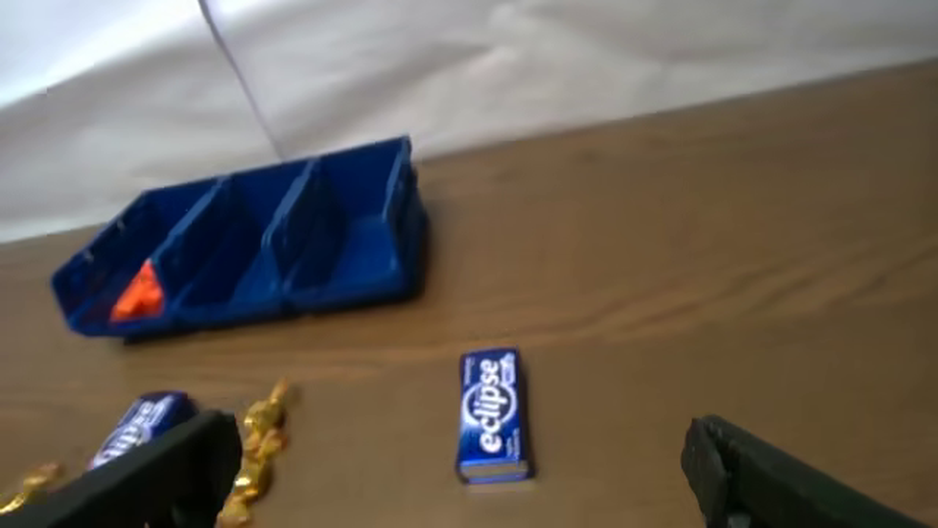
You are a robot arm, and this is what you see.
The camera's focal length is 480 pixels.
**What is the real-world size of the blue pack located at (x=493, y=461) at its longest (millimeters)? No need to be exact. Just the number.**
76

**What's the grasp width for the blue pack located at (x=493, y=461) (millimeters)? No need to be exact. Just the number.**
36

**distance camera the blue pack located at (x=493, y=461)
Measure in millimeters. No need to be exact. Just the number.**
246

